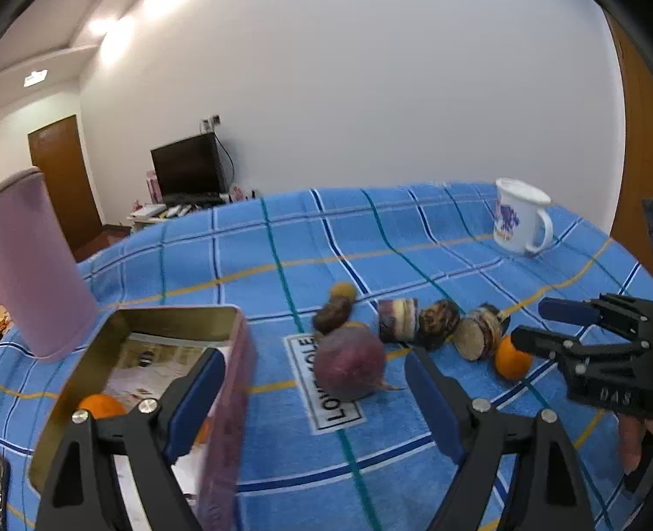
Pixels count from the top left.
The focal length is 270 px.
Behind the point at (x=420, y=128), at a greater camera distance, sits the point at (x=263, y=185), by 52.2cm.
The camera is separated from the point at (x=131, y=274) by 30.1cm.
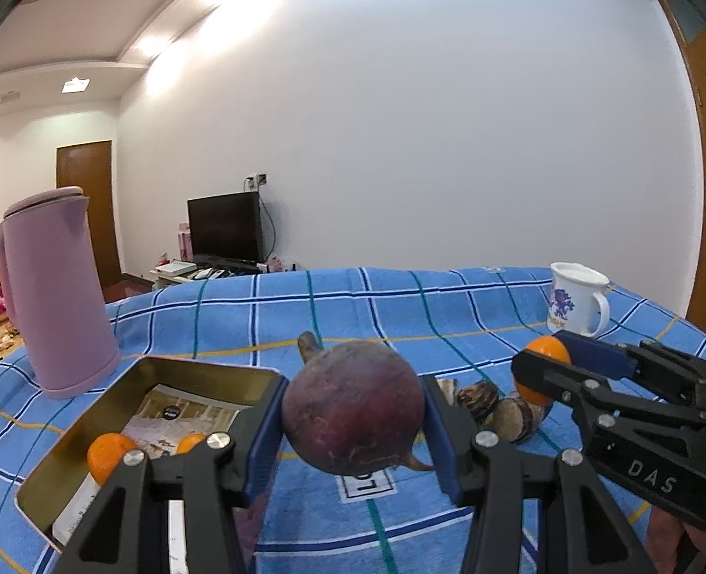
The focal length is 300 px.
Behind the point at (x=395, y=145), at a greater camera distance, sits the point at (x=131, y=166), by 131.0cm.
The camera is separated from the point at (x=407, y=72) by 118.9cm.
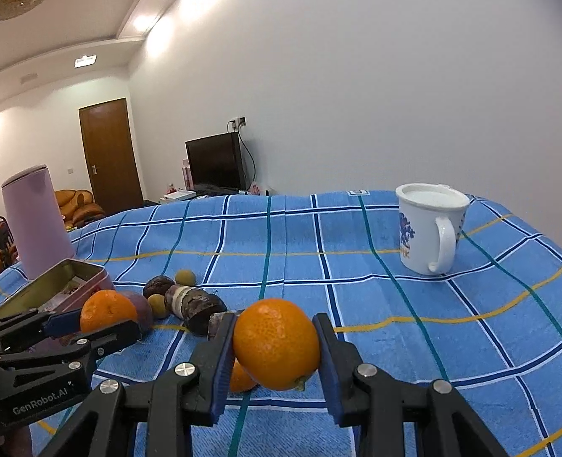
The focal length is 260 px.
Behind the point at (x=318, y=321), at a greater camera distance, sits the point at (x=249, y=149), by 177.6cm.
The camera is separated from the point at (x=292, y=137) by 157.2cm.
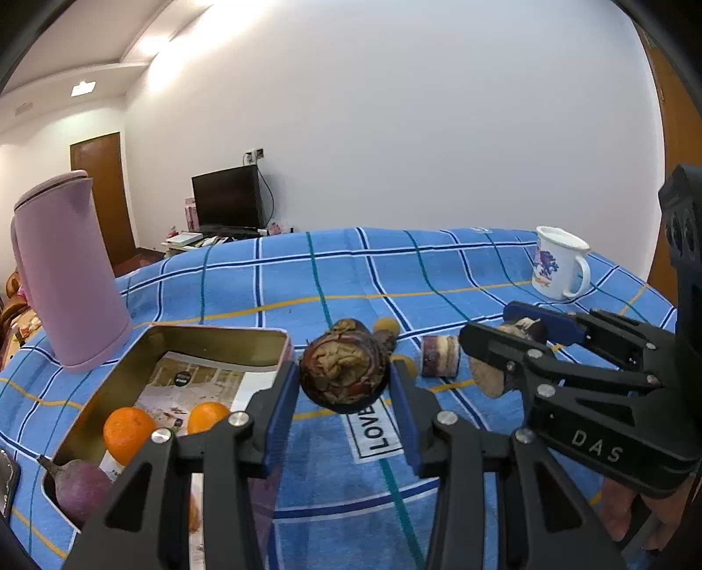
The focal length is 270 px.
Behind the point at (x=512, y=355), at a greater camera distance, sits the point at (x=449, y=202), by 110.4cm.
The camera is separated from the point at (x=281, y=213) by 170.8cm.
